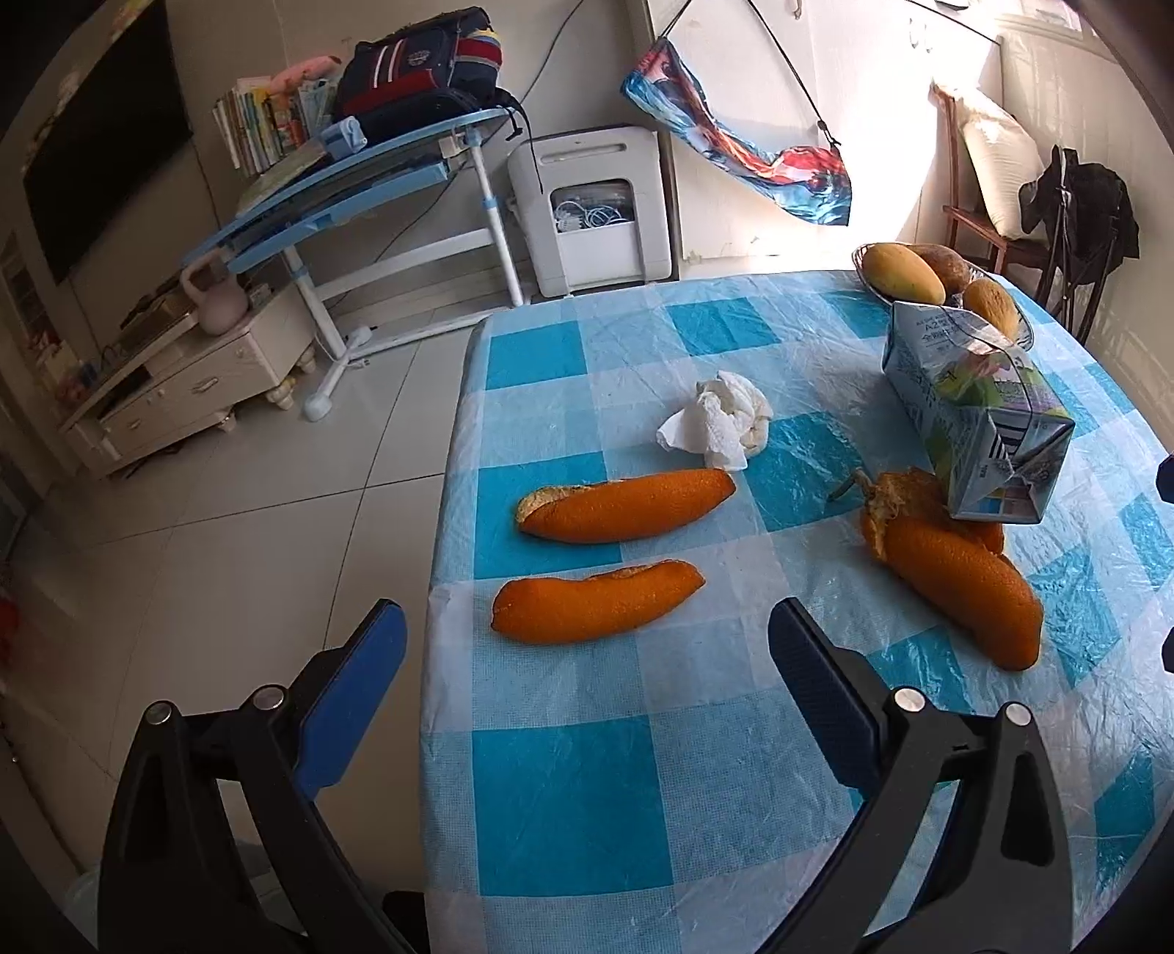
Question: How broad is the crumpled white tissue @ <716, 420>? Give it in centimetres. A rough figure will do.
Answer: About 3 centimetres across.

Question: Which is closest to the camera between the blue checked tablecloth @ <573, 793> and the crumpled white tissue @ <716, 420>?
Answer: The blue checked tablecloth, I think.

